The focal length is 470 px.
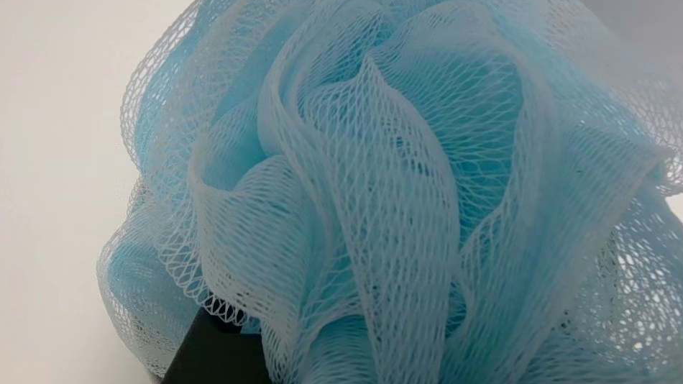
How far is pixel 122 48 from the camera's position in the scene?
0.278 m

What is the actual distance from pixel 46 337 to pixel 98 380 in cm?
3.7

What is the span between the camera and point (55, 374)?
235 millimetres

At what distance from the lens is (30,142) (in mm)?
264

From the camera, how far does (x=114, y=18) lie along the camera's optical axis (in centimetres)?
28.2

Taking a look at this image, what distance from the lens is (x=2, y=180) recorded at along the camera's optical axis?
0.258 meters

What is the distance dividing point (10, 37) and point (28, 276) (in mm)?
146

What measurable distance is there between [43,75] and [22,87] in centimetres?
1.4

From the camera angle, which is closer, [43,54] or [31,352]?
[31,352]

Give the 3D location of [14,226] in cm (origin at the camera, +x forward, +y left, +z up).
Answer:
(25.2, 18.2, -1.9)

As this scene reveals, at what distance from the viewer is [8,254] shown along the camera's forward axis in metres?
0.249

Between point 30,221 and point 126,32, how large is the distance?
0.406 feet

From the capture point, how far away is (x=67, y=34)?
0.916ft

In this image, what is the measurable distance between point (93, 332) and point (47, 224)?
6.6 cm

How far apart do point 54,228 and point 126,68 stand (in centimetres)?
10.1

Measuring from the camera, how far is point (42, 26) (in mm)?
280

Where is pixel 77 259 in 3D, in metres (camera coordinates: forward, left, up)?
(0.249, 0.145, -0.037)

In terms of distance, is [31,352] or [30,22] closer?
[31,352]

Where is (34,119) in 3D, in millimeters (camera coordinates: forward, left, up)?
(267, 179, 43)

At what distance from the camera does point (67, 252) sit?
0.250 meters
